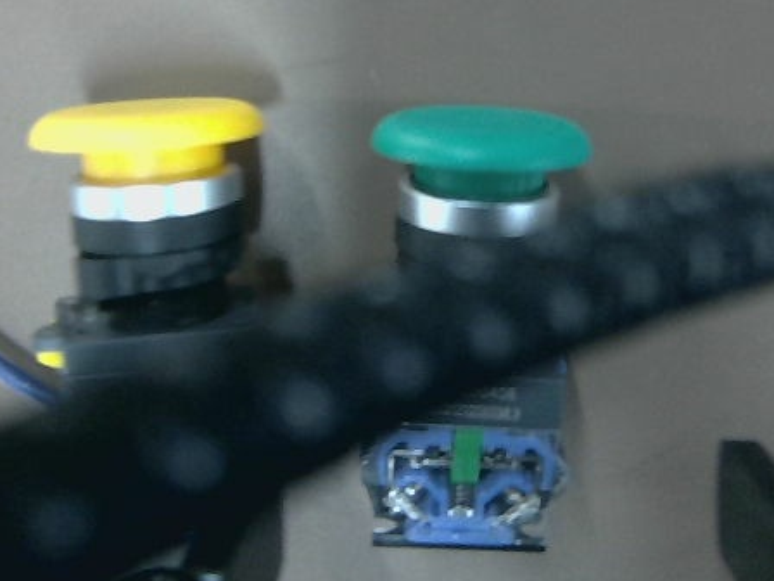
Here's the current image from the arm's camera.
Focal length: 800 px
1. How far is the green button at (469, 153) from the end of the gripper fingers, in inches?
Approximately 2.6 inches
